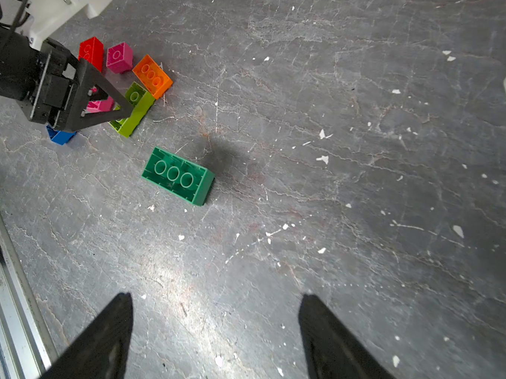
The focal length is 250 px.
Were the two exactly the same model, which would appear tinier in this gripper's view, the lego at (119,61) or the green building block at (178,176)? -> the lego
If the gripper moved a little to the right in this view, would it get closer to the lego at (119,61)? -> no
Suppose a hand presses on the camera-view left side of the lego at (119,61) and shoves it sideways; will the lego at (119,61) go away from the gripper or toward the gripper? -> toward the gripper
